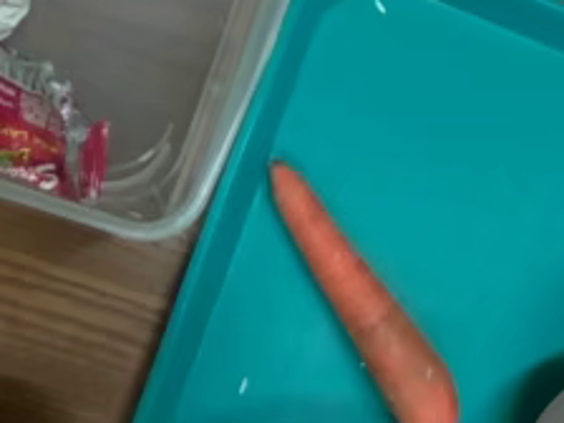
Input: How much greater is the camera distance to the surface at (451, 49) than to the surface at (232, 127)?
A) 5.7 cm
B) 11.9 cm
Output: B
Input: What distance separates the surface at (356, 346) from the camera?
A) 34.5 cm
B) 23.4 cm
Output: A
Input: how far between the surface at (232, 127) and the surface at (451, 49)
A) 4.9 cm
B) 8.7 cm
C) 27.3 cm
D) 15.4 cm
Output: D
Input: depth of the surface at (212, 200)
A) 18.0 cm
B) 33.5 cm
Output: B
Input: What's the depth to the surface at (117, 283)?
A) 122.2 cm
B) 33.9 cm
C) 64.4 cm
Output: B
Input: What's the camera's distance to the surface at (51, 356)?
A) 74.1 cm
B) 49.7 cm
C) 33.3 cm
Output: C
Input: How far is the surface at (124, 273) from where the picture was taken?
A) 34.0 cm
B) 19.3 cm
Output: A
